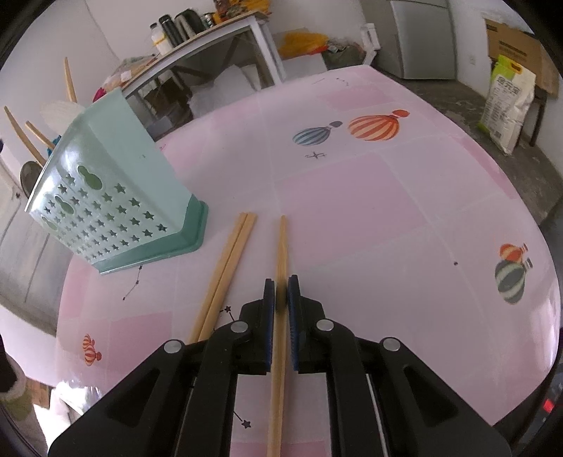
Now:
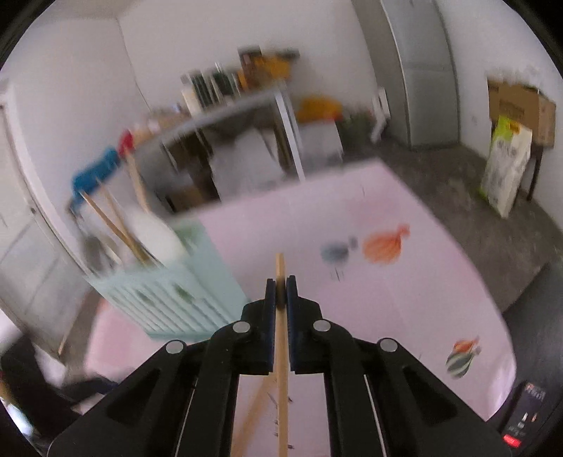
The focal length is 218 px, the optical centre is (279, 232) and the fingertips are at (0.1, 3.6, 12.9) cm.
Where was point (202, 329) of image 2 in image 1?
[137, 243]
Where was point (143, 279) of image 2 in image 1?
[57, 177]
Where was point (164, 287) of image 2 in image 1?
[77, 181]
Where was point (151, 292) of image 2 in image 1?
[70, 196]
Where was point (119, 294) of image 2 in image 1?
[49, 214]
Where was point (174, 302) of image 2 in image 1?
[95, 204]
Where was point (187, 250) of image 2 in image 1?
[84, 109]
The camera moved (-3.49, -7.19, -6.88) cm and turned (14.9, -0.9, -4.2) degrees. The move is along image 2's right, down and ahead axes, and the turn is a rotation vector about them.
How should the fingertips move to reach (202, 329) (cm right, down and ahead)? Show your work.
Match in image 1: (137, 243)
Lens distortion: too large to triangulate
Depth by eye ≈ 24.3 cm
Right of the camera ≈ -9.7 cm
Down from the camera ≈ 12.1 cm
Offset = (right, down, depth) − fingertips = (-9.7, 12.1, 24.3) − (0.1, 3.6, 12.9) = (-9.8, 8.5, 11.4) cm
Between the fingers? no
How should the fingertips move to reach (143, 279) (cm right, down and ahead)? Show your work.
Match in image 1: (57, 177)
Lens distortion: too large to triangulate
Depth by eye ≈ 18.4 cm
Right of the camera ≈ -13.6 cm
Down from the camera ≈ 4.7 cm
Offset = (right, down, depth) − fingertips = (-13.6, 4.7, 18.4) − (0.1, 3.6, 12.9) = (-13.7, 1.1, 5.5) cm
Between the fingers? no
